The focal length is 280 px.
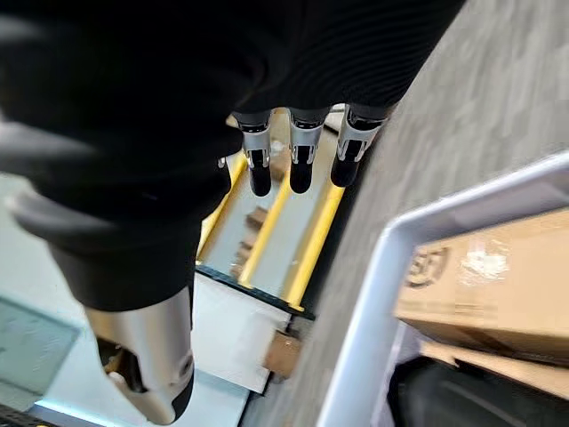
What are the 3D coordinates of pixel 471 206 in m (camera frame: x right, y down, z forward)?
(0.201, -0.020, 0.283)

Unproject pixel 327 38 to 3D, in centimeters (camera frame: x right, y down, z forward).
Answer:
(1.3, -4.4, 6.6)

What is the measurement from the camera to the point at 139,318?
67mm

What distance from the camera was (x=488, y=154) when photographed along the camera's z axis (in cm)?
86.9

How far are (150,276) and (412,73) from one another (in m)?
0.090

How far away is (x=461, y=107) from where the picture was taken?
110.7 centimetres

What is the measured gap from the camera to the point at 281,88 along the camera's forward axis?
83 millimetres

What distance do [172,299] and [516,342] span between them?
296mm

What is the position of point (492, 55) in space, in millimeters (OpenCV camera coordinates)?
(832, -643, 1046)

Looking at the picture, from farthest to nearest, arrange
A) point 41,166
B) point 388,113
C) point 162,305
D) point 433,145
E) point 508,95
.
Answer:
point 433,145 > point 508,95 > point 388,113 > point 162,305 > point 41,166

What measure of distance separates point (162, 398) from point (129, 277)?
0.149 ft

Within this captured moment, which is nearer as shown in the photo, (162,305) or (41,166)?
(41,166)

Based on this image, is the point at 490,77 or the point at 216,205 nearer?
the point at 216,205

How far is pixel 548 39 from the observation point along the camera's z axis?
81.4cm

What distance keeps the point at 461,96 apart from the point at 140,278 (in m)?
1.448

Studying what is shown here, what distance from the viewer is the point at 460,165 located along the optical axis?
97.0 centimetres

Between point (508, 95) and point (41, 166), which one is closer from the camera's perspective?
point (41, 166)

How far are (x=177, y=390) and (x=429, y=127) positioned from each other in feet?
4.947

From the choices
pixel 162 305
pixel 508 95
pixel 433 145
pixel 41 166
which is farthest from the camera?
pixel 433 145

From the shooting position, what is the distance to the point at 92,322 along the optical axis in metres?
0.068

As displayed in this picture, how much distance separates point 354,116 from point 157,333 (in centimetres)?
10.3

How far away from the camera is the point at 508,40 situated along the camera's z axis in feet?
3.235

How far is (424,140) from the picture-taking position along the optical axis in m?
1.280
